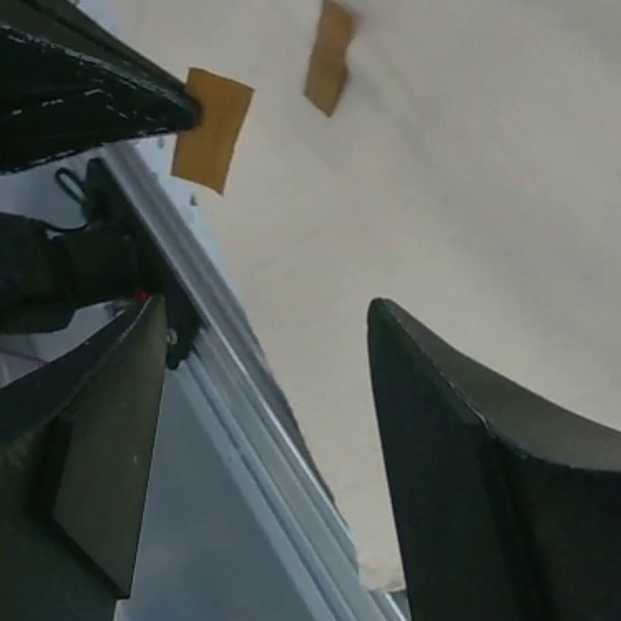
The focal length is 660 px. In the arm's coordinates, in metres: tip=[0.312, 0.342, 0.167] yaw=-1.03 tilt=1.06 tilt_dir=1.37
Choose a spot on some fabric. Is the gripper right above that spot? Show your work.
Fabric: at (548, 165)
Where the gripper would land: (591, 223)
Offset right in the image ≈ -0.019 m
Offset up in the image ≈ 0.019 m
Image right, in the arm's axes = (cos(yaw), sin(yaw)) = (cos(-1.03), sin(-1.03)) = (0.515, -0.857)
Image up, in the arm's axes = (-sin(yaw), cos(yaw)) = (0.857, 0.515)
Move = offset right · image right + offset up · image up = -0.019 · (0.515, -0.857) + 0.019 · (0.857, 0.515) = (0.006, 0.026) m
Goal = tip + move = (0.312, 0.342) + (0.006, 0.026) = (0.318, 0.368) m
Distance to move = √(0.006² + 0.026²) = 0.027 m
Lined up (within 0.02 m)? 0.027 ≥ 0.02, so no
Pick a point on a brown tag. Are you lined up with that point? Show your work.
Brown tag: at (205, 148)
Where the gripper would land: (591, 223)
Offset right in the image ≈ -0.105 m
Offset up in the image ≈ 0.023 m
Image right, in the arm's axes = (cos(yaw), sin(yaw)) = (cos(-1.03), sin(-1.03)) = (0.515, -0.857)
Image up, in the arm's axes = (-sin(yaw), cos(yaw)) = (0.857, 0.515)
Move = offset right · image right + offset up · image up = -0.105 · (0.515, -0.857) + 0.023 · (0.857, 0.515) = (-0.034, 0.102) m
Goal = tip + move = (0.312, 0.342) + (-0.034, 0.102) = (0.278, 0.444) m
Distance to move = √((-0.034)² + 0.102²) = 0.108 m
Lined up (within 0.02 m)? 0.108 ≥ 0.02, so no
